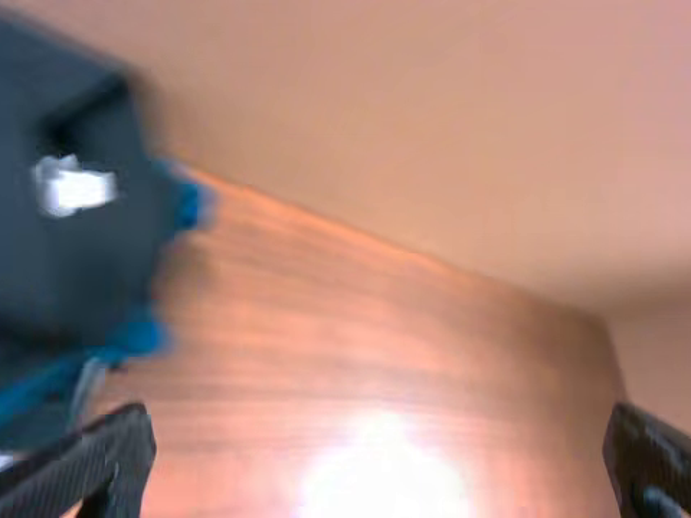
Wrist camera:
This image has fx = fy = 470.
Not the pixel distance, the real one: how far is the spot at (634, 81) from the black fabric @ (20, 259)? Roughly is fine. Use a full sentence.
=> The spot at (634, 81) and the black fabric @ (20, 259) sit about 18 in from each other.
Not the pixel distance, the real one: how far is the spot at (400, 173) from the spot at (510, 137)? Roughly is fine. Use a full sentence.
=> The spot at (400, 173) and the spot at (510, 137) sit about 5 in from each other.
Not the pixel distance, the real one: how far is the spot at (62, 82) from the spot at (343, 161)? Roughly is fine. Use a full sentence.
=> The spot at (62, 82) and the spot at (343, 161) sit about 11 in from each other.
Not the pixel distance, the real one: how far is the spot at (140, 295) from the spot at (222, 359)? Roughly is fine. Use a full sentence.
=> The spot at (140, 295) and the spot at (222, 359) sit about 8 in from each other.
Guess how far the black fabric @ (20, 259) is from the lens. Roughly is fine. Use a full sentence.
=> In this image, the depth of the black fabric @ (20, 259) is roughly 7 in.
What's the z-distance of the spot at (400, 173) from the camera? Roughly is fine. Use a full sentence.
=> The camera is separated from the spot at (400, 173) by 20 in.
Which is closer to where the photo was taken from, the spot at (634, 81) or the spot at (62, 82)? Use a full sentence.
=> Of the spot at (634, 81) and the spot at (62, 82), the shallower in depth is the spot at (62, 82).
